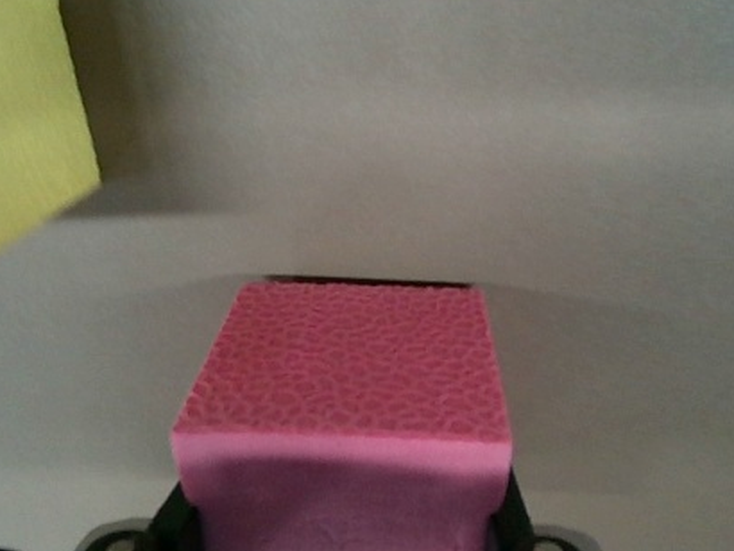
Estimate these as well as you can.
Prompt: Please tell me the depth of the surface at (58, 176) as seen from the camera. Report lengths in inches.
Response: 6.2

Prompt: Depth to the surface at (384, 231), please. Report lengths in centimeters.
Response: 17.3

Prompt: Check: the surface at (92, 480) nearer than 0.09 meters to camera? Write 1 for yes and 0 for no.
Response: 0

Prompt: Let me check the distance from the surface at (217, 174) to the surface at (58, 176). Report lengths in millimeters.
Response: 36

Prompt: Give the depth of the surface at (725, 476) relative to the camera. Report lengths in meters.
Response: 0.194

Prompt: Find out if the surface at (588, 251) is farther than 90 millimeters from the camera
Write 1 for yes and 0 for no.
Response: 1

